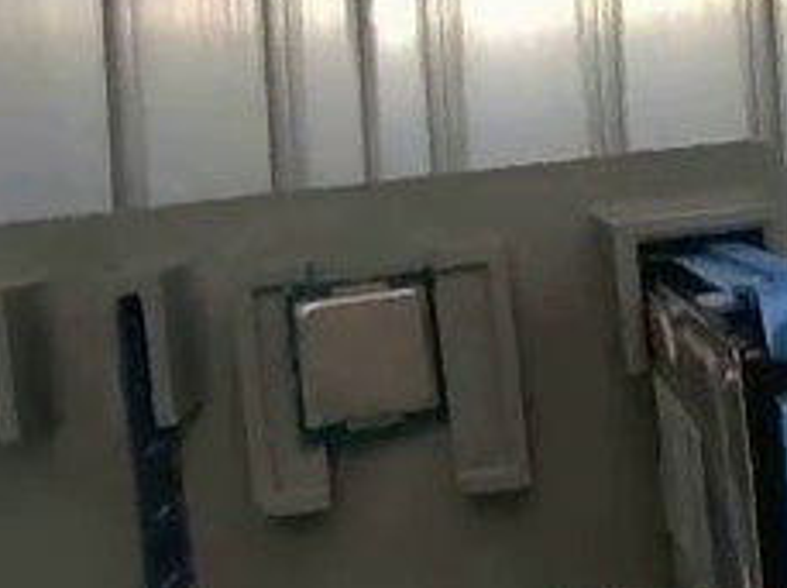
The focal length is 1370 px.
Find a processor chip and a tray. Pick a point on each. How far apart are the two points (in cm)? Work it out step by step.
Processor chip: at (362, 355), depth: about 32.1 cm
Tray: at (479, 582), depth: about 32.9 cm
Difference across the image: about 6.2 cm
Depth difference = 32.9 - 32.1 = 0.8 cm
Total distance = sqrt(difference across the image^2 + depth difference^2) = sqrt(6.2^2 + 0.8^2) = 6.3 cm
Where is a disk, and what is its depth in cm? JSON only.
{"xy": [768, 431], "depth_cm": 18.5}
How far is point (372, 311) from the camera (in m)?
0.322
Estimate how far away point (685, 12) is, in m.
0.344
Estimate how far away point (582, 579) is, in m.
0.330
